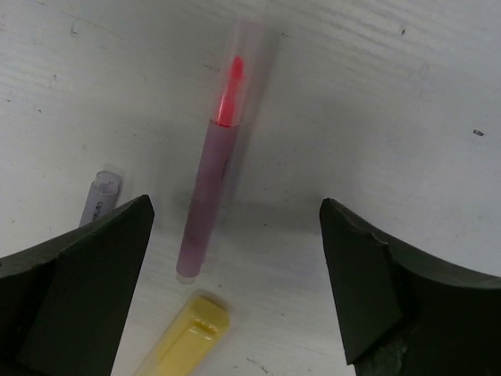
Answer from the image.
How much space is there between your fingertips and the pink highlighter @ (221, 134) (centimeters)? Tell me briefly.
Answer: 3.1 cm, roughly.
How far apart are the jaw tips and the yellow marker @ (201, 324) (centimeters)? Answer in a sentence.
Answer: Distance is 6.6 cm.
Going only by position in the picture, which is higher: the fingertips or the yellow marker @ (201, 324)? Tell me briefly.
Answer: The fingertips are higher in the picture.
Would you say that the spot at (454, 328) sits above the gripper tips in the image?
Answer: No.
